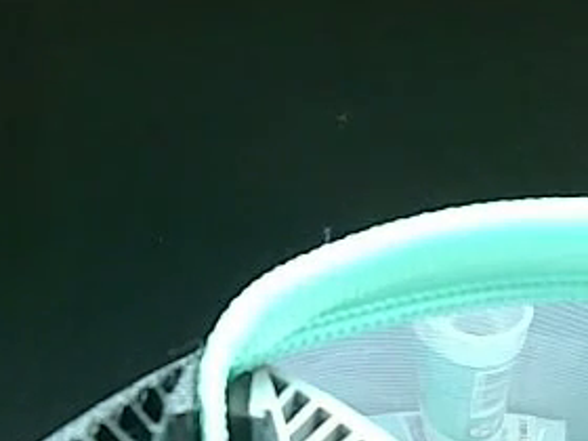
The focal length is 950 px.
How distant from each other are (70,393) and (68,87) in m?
0.096

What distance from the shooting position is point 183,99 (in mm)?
302

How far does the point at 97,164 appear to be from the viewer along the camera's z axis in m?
0.297

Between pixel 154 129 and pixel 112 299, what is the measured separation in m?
0.055

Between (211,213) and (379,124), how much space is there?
0.197 ft

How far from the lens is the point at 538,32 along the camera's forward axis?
1.014 ft

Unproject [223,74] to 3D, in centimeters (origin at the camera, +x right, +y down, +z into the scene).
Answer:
(-2.2, -4.7, 30.5)

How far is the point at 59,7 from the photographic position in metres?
0.309

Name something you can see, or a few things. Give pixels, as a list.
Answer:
- pouch (576, 238)

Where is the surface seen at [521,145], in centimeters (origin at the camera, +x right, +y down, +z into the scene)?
(7.2, -2.4, 30.4)

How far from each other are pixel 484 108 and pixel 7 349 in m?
0.165

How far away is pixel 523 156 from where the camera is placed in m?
0.304

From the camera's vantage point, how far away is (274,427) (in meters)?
0.118

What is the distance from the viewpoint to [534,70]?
0.307m

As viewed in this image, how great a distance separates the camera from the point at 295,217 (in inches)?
11.74
